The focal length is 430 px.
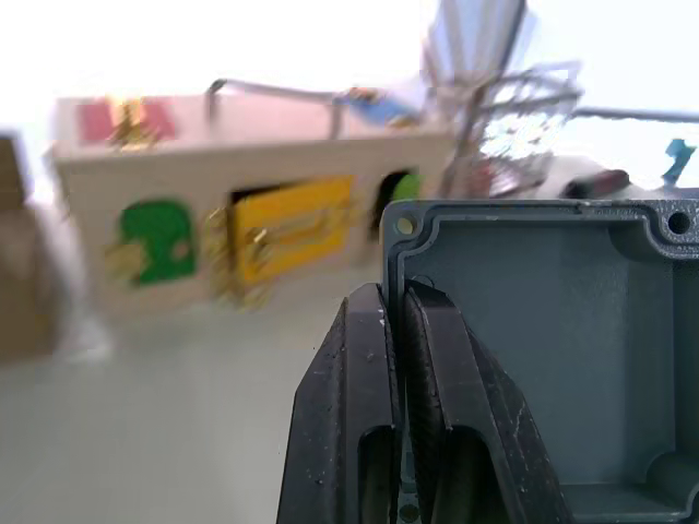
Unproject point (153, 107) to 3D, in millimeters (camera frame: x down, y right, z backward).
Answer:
(-116, -149, -323)

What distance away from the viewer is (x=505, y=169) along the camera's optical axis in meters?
0.514

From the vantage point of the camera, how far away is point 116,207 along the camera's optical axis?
27.1 cm

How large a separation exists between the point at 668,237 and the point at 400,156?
0.280 meters

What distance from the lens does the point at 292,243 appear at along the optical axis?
0.342 meters

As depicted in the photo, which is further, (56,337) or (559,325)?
(56,337)

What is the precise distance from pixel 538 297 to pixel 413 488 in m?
0.055

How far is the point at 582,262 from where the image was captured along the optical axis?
109 mm

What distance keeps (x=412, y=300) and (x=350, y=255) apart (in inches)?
12.19

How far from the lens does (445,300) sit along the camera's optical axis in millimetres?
81

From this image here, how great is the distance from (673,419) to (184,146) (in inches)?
10.97

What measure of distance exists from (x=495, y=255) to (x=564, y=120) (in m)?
0.508

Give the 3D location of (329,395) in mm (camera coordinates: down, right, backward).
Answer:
(20, -3, -64)

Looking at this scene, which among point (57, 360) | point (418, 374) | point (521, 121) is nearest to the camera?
point (418, 374)

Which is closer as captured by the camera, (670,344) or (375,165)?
(670,344)

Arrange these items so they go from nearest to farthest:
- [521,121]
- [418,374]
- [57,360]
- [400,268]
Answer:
[418,374] → [400,268] → [57,360] → [521,121]

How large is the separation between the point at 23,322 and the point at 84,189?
0.296 ft

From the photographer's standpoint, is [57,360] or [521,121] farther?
[521,121]

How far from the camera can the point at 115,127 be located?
0.952 ft

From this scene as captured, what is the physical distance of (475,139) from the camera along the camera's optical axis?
450 mm

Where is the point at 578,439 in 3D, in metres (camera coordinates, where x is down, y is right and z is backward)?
(0.045, 0.058, -0.108)

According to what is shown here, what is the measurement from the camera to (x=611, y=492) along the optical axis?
105 mm

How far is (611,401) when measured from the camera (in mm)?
109
